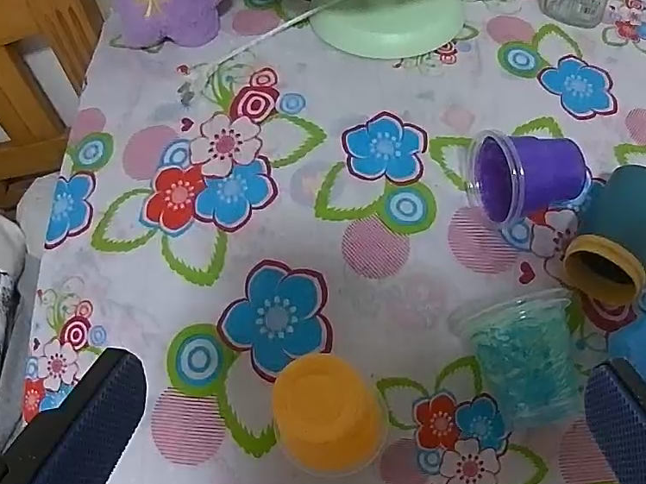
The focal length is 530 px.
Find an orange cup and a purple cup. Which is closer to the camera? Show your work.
Orange cup: at (329, 423), depth ≈ 27.4 cm
Purple cup: at (517, 178), depth ≈ 37.2 cm
Depths: 27.4 < 37.2
Closer: orange cup
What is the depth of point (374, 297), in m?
0.398
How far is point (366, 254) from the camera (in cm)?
41.9
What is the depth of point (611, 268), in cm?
39.0
